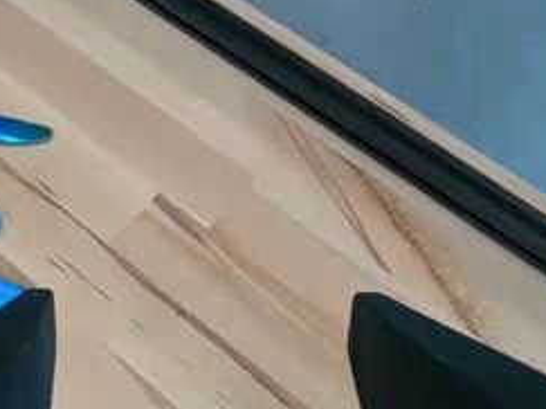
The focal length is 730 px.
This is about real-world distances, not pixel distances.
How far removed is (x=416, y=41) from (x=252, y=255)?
3.519 feet

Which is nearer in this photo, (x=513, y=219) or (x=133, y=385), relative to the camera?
(x=133, y=385)

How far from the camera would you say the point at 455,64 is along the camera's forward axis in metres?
1.394

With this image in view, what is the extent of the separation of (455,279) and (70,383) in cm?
21.8

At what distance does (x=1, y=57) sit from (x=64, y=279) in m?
0.160

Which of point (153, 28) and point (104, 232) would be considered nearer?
point (104, 232)

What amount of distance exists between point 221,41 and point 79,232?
0.153m

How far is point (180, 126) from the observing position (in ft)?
1.465

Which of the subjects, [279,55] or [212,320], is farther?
[279,55]

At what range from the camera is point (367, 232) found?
1.417ft

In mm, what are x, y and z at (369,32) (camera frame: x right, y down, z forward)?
(171, -319, 1404)

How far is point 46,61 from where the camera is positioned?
45.5 centimetres

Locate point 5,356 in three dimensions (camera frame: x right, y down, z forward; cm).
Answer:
(-2.9, 1.7, 7.6)

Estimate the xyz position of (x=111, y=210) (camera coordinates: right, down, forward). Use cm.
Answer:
(-9.6, 0.3, 42.1)

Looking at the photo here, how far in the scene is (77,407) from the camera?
0.376m

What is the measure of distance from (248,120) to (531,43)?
1.108 m

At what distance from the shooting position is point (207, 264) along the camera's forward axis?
1.360ft

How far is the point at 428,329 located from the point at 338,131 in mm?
366

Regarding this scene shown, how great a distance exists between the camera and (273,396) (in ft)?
1.281

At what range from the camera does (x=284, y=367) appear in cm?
39.7

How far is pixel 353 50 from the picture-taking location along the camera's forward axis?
1.386m
